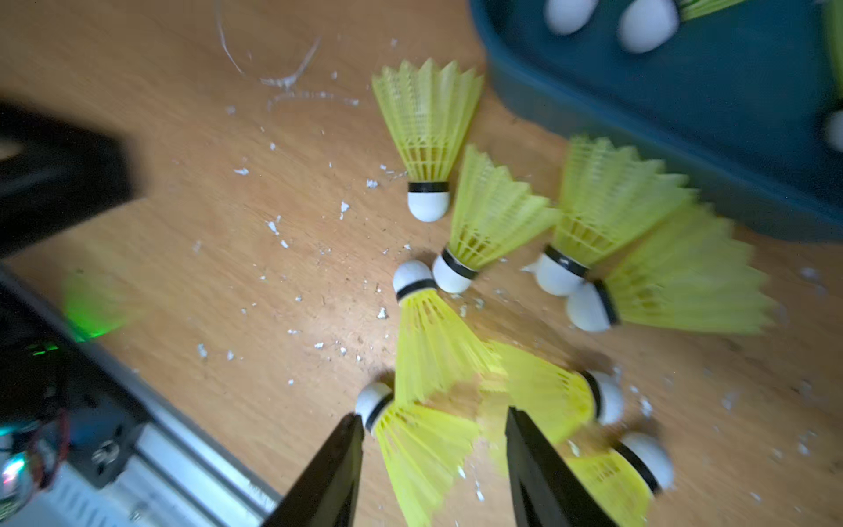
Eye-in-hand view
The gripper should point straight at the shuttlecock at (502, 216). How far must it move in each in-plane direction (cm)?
right: 4.3 and up: 3.5
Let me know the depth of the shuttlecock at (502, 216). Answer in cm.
16.6
